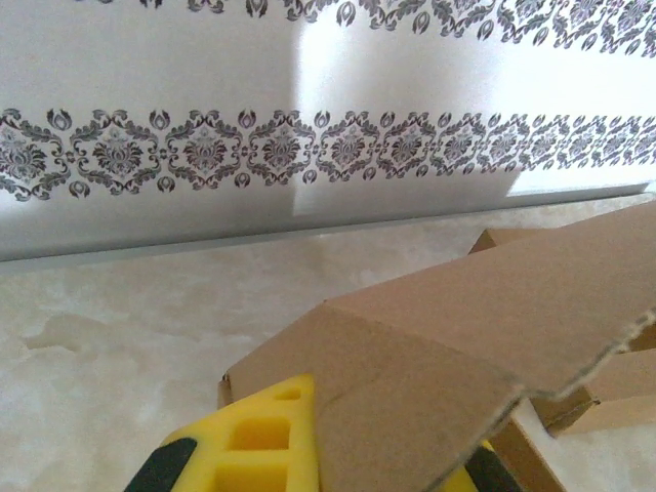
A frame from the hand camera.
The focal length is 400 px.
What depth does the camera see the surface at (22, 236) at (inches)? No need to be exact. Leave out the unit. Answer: 12
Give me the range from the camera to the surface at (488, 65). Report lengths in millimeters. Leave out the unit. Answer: 332
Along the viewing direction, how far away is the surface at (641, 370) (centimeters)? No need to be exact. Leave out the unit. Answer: 27
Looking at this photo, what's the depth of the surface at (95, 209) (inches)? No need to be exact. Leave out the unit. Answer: 12
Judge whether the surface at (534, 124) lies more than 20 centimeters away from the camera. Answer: yes
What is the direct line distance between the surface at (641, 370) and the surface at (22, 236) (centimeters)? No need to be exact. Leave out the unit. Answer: 45
